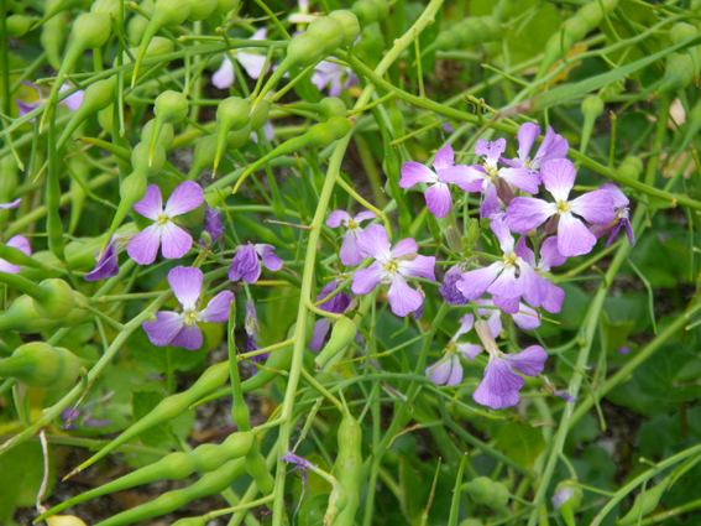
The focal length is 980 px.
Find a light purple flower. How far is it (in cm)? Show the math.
Position in the image: (563, 209)
Edges: (513, 199), (611, 220)
Size in pixels = √((611 − 513)² + (220 − 199)²) = 100 px
True size ≈ 2.4 cm
Depth = focal length × true size ÷ size in pixels = 980 × 2.4 ÷ 100 = 23.5 cm
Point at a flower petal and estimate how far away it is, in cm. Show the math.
Position in the image: (528, 213)
Edges: (507, 219), (556, 206)
Size in pixels = √((556 − 507)² + (219 − 206)²) = 51 px
True size ≈ 1.2 cm
Depth = focal length × true size ÷ size in pixels = 980 × 1.2 ÷ 51 = 23.1 cm
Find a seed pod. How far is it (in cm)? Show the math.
Position in the image: (171, 468)
Edges: (37, 520), (255, 438)
Size in pixels = √((255 − 37)² + (520 − 438)²) = 233 px
True size ≈ 5.1 cm
Depth = focal length × true size ÷ size in pixels = 980 × 5.1 ÷ 233 = 21.5 cm
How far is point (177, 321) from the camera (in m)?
0.262
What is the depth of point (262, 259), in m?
0.267
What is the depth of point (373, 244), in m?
0.249
